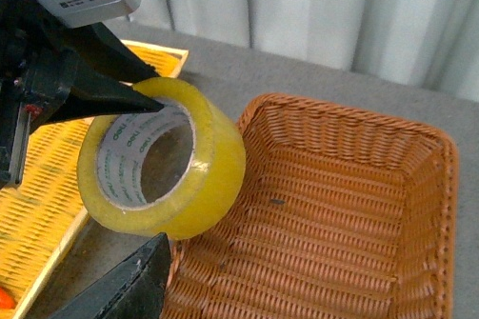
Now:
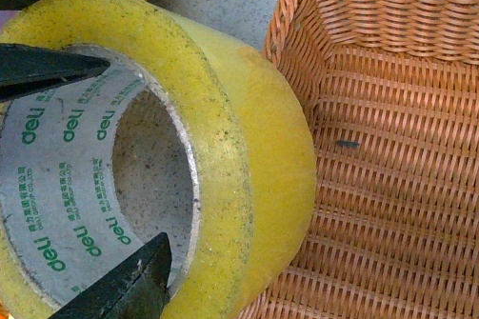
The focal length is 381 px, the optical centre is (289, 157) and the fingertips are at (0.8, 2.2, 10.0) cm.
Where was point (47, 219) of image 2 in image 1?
[112, 177]
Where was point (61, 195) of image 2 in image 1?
[118, 170]
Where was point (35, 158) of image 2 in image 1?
[114, 147]
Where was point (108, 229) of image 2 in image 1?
[136, 195]
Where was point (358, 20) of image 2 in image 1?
[291, 130]
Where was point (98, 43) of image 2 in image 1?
[165, 95]
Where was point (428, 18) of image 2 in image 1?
[332, 132]
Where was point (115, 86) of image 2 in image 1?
[157, 124]
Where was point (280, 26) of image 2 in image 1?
[242, 125]
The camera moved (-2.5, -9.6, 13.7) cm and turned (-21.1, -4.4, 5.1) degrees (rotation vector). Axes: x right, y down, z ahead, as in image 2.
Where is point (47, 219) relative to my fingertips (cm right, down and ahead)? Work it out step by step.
Same point in image 1: (112, 177)
Lens distortion: small
Without the rotation = (112, 177) rotated by (21.1, 4.4, -5.1) degrees = (136, 49)
Parallax in y = 49 - 219 = -170 px
Pixels from centre = 49 - 157 = -108 px
Depth = (focal length · move down - pixels from centre · move ahead) / parallax = (381 · (-9.6) - (-108) · 13.7) / (-170) = (-3657.6 - (-1479.6)) / (-170) = -2178 / (-170) = 12.8 cm
Right of the camera = (x - centre x) · depth / focal length = (47 - 289) · 12.8 / 381 = -8.1 cm
Down from the camera = (y - centre y) · depth / focal length = (219 - 157) · 12.8 / 381 = 2.1 cm
From the fingertips = (right, down, depth) - fingertips = (-8.1, 2.1, 12.8) - (0.8, 2.2, 10.0) = (-8.9, -0.1, 2.8) cm
Would closing now pinch that exact spot? no
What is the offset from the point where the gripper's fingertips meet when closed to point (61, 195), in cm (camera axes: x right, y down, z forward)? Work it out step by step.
Same point in image 1: (118, 170)
Lens distortion: small
Without the rotation = (118, 170) rotated by (21.1, 4.4, -5.1) degrees = (140, 41)
Parallax in y = 41 - 195 = -154 px
Pixels from centre = 41 - 157 = -116 px
Depth = (focal length · move down - pixels from centre · move ahead) / parallax = (381 · (-9.6) - (-116) · 13.7) / (-154) = (-3657.6 - (-1589.2)) / (-154) = -2068.4 / (-154) = 13.4 cm
Right of the camera = (x - centre x) · depth / focal length = (61 - 289) · 13.4 / 381 = -8.0 cm
Down from the camera = (y - centre y) · depth / focal length = (195 - 157) · 13.4 / 381 = 1.3 cm
From the fingertips = (right, down, depth) - fingertips = (-8.0, 1.3, 13.4) - (0.8, 2.2, 10.0) = (-8.8, -0.9, 3.4) cm
Would closing now pinch that exact spot? no
